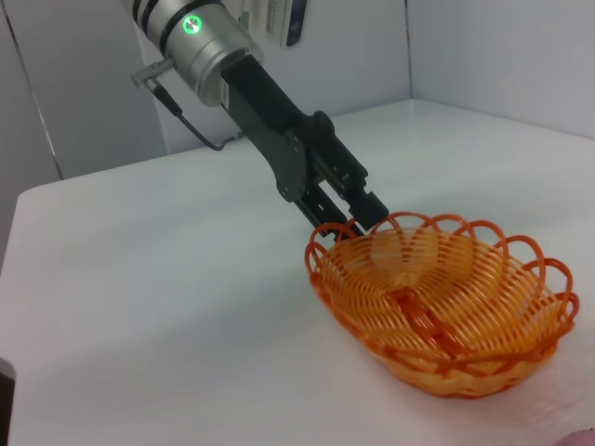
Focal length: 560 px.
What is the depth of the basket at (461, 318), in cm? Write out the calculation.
True size: about 15.5 cm
Opposite edges: (306, 248), (557, 345)
Size in the image = sqrt((557 - 306)^2 + (345 - 248)^2) = 269 px
Depth = focal length * true size / size in the image = 560 * 15.5 / 269 = 32.3 cm
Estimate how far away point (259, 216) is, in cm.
54.6
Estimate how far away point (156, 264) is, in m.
0.479
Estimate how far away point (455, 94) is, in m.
0.811
